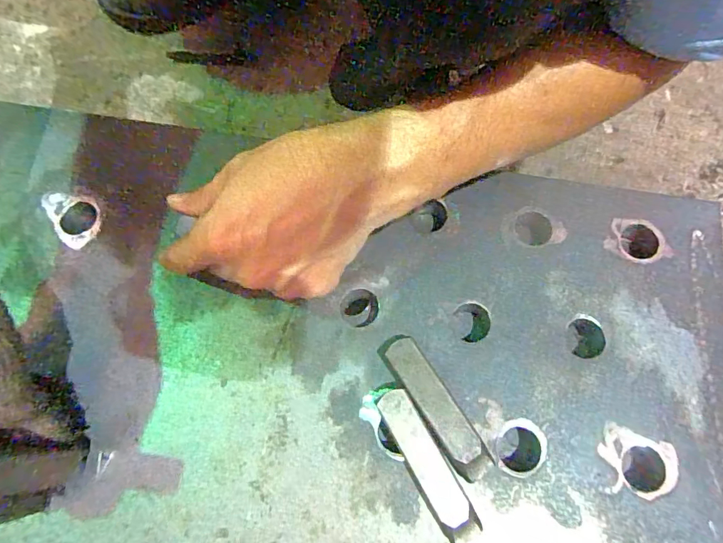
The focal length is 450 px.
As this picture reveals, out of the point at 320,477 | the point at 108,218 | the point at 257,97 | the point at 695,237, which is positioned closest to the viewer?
the point at 320,477

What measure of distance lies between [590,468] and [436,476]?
0.09 metres

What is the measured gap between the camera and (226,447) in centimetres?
26.0

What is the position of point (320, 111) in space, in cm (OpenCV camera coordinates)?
(-4.4, -18.1, 51.5)

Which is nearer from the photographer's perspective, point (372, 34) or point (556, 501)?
point (556, 501)

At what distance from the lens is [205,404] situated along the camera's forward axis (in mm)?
268

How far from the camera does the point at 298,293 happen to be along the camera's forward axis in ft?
0.81

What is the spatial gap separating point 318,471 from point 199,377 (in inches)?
3.55

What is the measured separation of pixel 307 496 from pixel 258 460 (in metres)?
0.04

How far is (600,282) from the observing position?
27.5 centimetres

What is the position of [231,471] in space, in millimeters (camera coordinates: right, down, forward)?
(-74, 114, 256)

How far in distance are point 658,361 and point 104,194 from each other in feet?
1.23

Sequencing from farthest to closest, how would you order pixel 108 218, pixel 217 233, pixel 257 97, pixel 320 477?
pixel 257 97 → pixel 108 218 → pixel 320 477 → pixel 217 233

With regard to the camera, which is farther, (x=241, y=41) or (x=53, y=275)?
(x=241, y=41)

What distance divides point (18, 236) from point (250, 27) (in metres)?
0.34

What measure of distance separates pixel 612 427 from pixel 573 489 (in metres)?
0.04

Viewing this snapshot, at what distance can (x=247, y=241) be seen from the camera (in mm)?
220

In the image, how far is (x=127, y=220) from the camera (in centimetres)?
31.4

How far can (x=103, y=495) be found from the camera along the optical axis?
257 millimetres

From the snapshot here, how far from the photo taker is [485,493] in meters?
0.24

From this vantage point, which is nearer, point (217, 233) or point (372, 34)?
point (217, 233)

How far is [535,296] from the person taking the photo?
0.28 metres

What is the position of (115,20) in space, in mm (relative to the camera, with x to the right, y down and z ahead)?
(-285, -291, 549)
